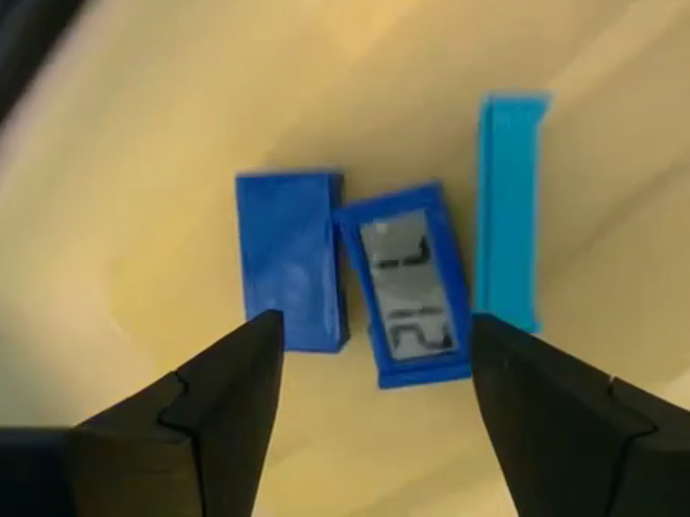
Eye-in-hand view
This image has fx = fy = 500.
To grab the teal block at x=510, y=211 from the side while staying clear of the dark blue block at x=289, y=259, approach from its right or left side, camera's view?
A. left
B. right
B
To hold on to the teal block at x=510, y=211 for as long as possible while panning, which way should the camera go, right or left?
A. left
B. right
B
